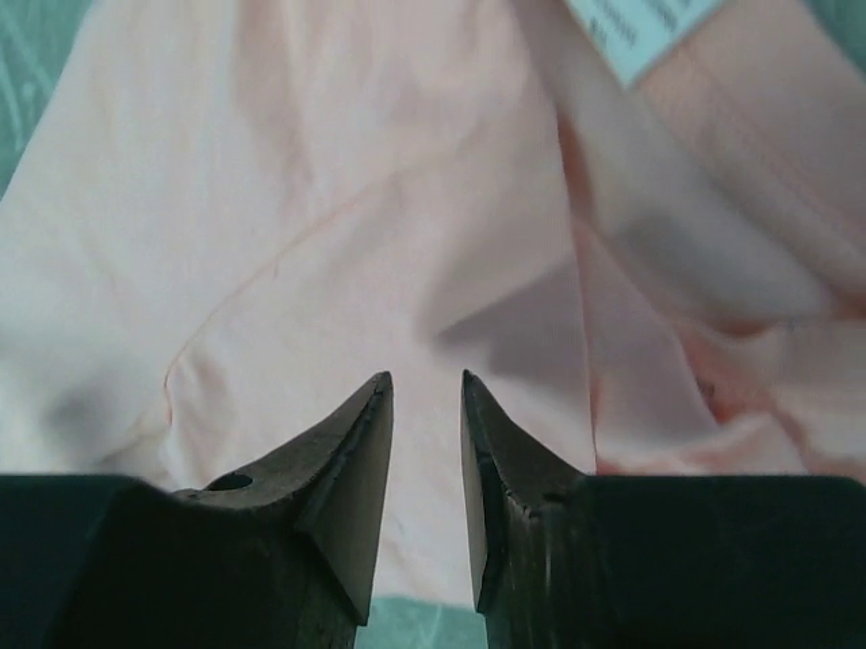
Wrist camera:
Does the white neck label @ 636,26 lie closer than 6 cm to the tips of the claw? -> No
